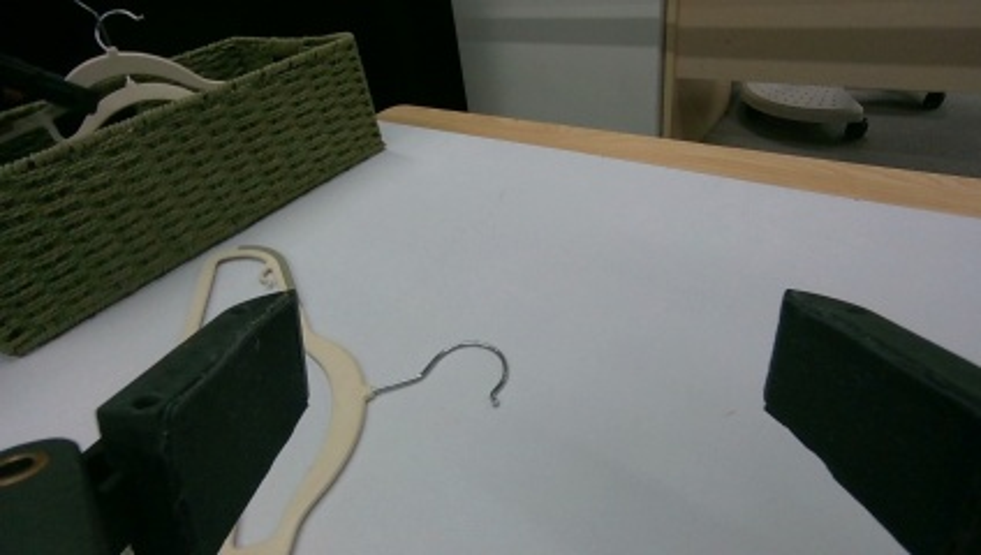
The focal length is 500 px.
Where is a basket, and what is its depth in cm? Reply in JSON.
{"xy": [128, 197], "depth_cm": 38.9}
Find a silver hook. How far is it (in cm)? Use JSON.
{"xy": [468, 343], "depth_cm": 30.4}
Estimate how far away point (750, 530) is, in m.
0.20
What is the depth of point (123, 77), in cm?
45.6
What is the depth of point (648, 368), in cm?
26.6
